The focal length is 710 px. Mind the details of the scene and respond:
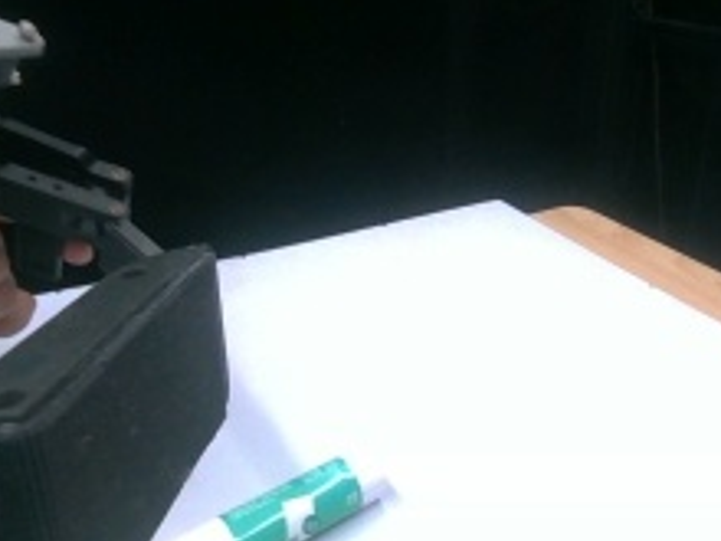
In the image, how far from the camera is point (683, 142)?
1.33m

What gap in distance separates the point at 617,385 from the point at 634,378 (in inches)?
0.54

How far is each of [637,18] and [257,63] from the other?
72.1 cm

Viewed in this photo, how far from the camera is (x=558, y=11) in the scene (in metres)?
1.33

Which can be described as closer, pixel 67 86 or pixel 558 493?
pixel 558 493

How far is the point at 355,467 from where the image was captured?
0.32 metres

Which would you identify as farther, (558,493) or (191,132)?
(191,132)

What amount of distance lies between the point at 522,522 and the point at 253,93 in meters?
0.97

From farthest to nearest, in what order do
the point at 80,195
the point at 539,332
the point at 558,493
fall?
the point at 539,332 → the point at 558,493 → the point at 80,195

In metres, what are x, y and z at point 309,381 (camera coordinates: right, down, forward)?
(-0.027, 0.063, 0.419)

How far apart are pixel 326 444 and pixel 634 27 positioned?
1214 millimetres

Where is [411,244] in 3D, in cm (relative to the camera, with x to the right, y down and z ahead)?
(4.3, -2.2, 58.2)

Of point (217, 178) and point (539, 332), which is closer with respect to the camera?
point (539, 332)

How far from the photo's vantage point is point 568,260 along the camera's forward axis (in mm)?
544

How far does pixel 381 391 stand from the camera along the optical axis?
408 mm

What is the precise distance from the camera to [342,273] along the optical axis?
21.20 inches

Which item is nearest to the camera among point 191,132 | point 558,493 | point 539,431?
point 558,493

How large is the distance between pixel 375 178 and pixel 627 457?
101.5 centimetres

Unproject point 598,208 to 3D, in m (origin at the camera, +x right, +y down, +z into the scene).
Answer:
(0.500, -0.130, 1.441)

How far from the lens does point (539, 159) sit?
1.45m

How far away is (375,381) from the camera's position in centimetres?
41.6

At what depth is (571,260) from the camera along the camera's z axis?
54.4cm

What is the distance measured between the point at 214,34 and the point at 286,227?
351 millimetres
